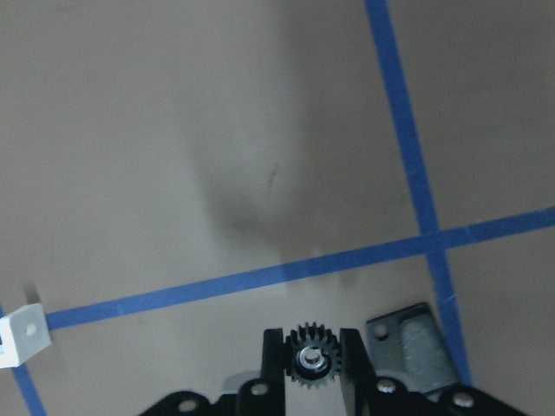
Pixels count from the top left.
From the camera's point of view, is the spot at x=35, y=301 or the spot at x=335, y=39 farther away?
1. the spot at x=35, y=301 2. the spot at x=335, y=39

1

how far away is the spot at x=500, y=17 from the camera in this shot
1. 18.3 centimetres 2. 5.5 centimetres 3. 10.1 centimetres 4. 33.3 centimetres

1

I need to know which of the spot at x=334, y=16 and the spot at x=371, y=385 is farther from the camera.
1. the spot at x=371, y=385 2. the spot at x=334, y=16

2

